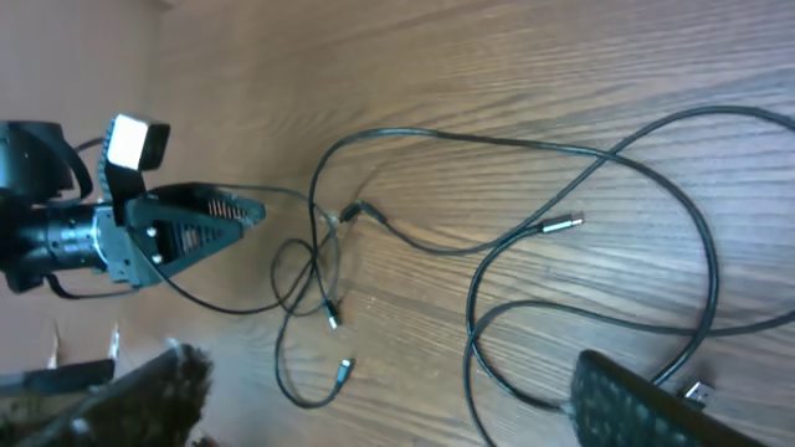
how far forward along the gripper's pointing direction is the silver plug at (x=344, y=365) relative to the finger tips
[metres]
0.26 metres.

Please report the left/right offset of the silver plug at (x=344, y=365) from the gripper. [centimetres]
6 centimetres left.

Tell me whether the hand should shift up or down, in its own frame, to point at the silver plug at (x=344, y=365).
Down.

